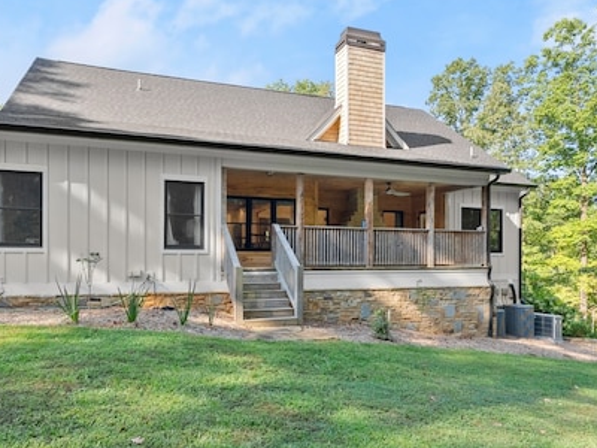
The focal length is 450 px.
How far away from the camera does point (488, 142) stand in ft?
95.2

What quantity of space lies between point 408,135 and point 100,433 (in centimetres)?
1227

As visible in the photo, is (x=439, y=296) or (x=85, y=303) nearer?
(x=85, y=303)

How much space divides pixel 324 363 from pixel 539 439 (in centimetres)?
248

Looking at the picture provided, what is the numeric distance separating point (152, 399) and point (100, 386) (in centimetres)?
58

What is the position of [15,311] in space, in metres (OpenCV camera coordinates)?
(-4.84, 1.49, 7.30)

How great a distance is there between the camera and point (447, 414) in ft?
13.3

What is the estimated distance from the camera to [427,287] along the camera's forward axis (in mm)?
11100

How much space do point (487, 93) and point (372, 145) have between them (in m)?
23.3

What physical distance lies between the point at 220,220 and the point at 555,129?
15.6 metres

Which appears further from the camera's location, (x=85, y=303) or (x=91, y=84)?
(x=91, y=84)

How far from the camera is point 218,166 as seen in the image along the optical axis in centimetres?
957

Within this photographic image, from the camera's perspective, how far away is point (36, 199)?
8.15 meters

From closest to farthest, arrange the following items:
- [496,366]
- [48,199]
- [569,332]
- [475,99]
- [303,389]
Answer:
[303,389], [496,366], [48,199], [569,332], [475,99]

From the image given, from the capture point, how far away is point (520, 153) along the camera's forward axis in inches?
1101

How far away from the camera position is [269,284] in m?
9.32

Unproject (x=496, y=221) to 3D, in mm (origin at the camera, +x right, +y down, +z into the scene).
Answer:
(6114, -40, 14599)

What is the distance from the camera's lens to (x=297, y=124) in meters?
12.0

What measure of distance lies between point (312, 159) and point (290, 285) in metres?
2.97

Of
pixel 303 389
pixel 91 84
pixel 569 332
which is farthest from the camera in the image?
pixel 569 332

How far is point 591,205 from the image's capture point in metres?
19.1

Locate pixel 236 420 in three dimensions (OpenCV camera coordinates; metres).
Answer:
(-0.48, 1.50, 3.36)
